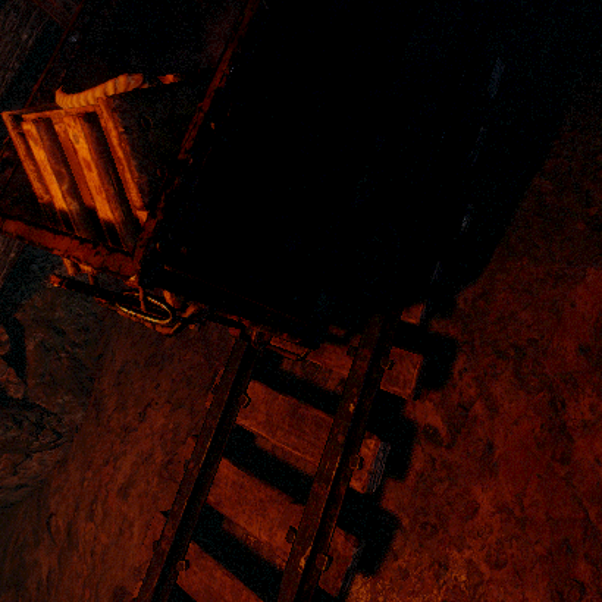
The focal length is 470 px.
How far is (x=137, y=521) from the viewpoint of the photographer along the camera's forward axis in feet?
10.2

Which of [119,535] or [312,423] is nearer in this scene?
[312,423]

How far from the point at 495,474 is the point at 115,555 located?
2.32 meters

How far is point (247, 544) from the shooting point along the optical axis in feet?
8.69

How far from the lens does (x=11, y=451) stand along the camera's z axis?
337 centimetres

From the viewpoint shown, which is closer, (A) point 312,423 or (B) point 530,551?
(B) point 530,551

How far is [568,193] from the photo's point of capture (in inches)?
83.2

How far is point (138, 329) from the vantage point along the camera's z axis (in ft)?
11.8

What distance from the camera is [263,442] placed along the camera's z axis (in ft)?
8.99

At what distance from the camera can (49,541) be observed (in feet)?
11.4

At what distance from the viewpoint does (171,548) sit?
2.51 meters

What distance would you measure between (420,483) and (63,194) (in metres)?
1.95

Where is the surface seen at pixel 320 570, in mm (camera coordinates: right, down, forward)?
(90, 1070, 2072)

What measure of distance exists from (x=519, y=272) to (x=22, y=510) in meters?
3.81

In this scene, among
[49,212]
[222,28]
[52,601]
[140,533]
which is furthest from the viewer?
[52,601]

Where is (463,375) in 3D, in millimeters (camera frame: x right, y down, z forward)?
(790, 343, 2300)

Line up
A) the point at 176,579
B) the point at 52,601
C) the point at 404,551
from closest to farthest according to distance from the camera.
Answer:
the point at 404,551 → the point at 176,579 → the point at 52,601

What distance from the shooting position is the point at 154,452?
10.4ft

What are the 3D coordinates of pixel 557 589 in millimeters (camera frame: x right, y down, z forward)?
(971, 1067, 1883)

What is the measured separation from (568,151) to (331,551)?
7.00 feet

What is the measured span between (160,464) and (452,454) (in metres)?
1.82

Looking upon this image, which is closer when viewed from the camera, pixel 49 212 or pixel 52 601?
pixel 49 212

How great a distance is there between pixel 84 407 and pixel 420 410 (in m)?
2.51
